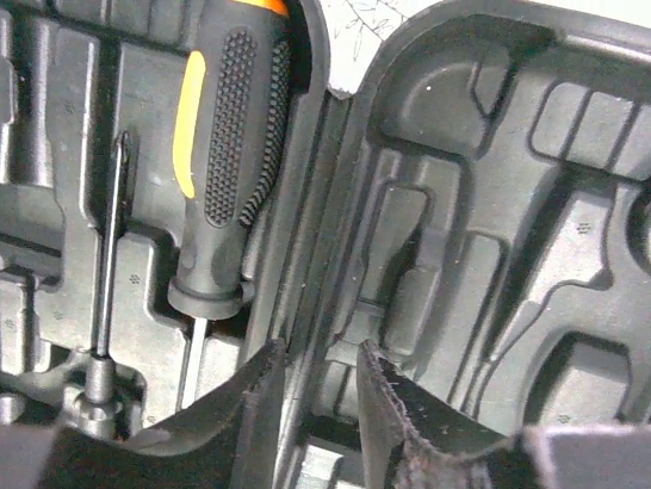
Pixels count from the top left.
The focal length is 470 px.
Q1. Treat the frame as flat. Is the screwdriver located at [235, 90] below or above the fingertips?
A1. Above

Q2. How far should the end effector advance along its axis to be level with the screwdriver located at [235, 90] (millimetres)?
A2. ~36 millimetres

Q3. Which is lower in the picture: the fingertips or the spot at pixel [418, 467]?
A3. The spot at pixel [418, 467]

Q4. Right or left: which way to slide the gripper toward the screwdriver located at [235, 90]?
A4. Left

